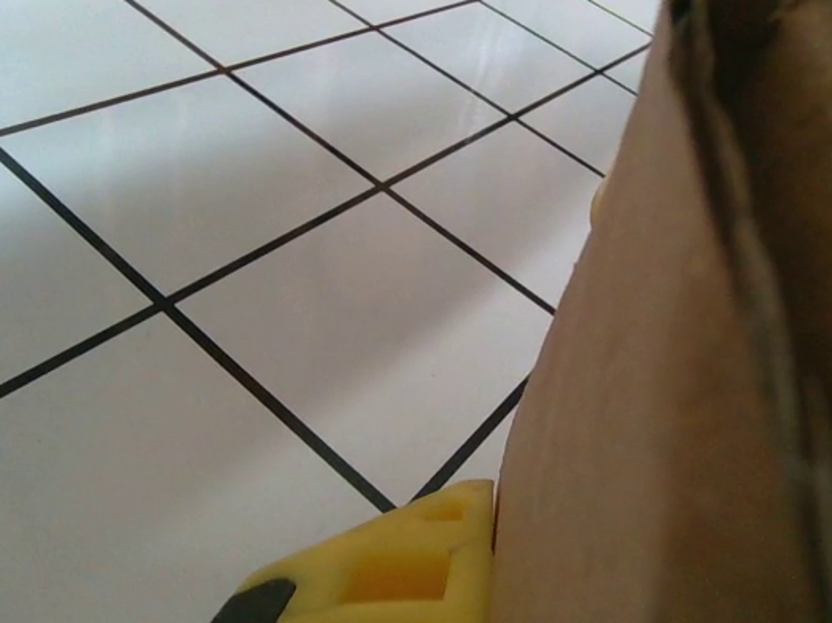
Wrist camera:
what depth is the cardboard near (753, 471) at
Report lengths in cm. Answer: 3.9 centimeters.
how much do we translate the arm in the plane perpendicular to the gripper's axis to target the cardboard near (753, 471)
Report lengths in cm. Answer: 1.5 centimeters to the right; 4.5 centimeters up.
